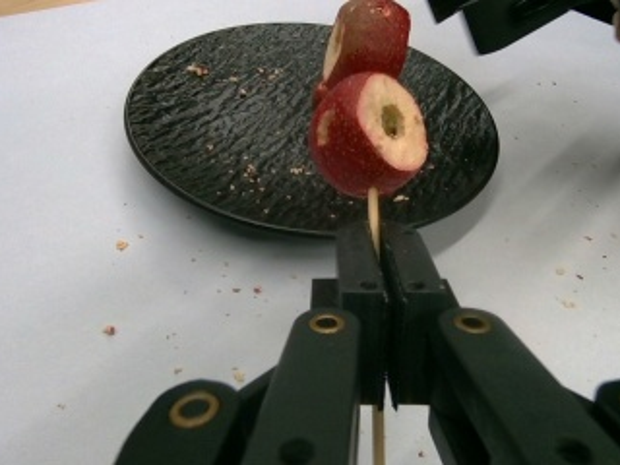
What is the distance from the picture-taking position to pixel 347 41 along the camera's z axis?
9.4 centimetres

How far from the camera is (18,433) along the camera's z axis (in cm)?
13.9

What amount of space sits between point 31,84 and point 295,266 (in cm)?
21.2

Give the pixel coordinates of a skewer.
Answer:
[372,208]

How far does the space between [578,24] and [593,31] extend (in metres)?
0.02

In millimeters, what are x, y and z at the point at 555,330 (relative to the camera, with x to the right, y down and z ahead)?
(107, 43, 177)

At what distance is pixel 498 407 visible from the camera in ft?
0.17

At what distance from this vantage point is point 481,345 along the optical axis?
0.207 feet

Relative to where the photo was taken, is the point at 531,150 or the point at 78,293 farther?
the point at 531,150

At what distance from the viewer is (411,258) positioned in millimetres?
86

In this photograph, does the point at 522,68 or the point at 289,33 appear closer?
the point at 289,33

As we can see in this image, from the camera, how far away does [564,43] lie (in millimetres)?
388

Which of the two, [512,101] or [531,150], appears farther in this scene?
[512,101]

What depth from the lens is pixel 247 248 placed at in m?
0.20

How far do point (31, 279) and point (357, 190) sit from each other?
15.1 cm

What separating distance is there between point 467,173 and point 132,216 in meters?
0.17

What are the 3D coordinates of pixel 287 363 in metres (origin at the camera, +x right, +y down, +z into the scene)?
(-0.003, 0.019, 0.062)

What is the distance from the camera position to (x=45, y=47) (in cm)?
30.0
